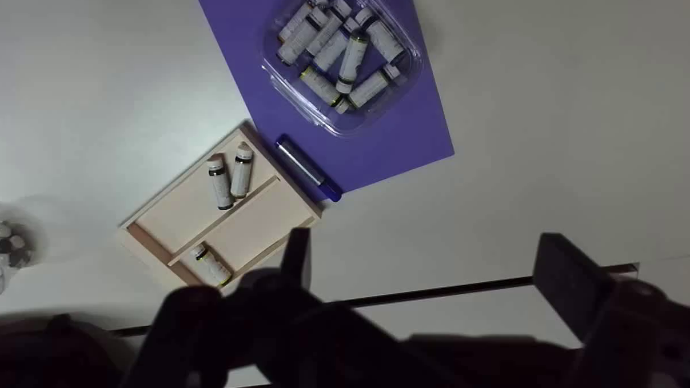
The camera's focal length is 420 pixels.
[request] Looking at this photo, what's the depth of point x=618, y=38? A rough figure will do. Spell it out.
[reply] five hundred sixty millimetres
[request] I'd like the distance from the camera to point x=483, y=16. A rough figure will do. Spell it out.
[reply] five hundred fifty-one millimetres
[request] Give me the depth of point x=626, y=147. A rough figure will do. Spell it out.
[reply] six hundred nineteen millimetres
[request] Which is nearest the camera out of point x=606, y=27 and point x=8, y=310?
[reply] point x=606, y=27
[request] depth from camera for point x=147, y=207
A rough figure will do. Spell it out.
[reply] six hundred forty-seven millimetres
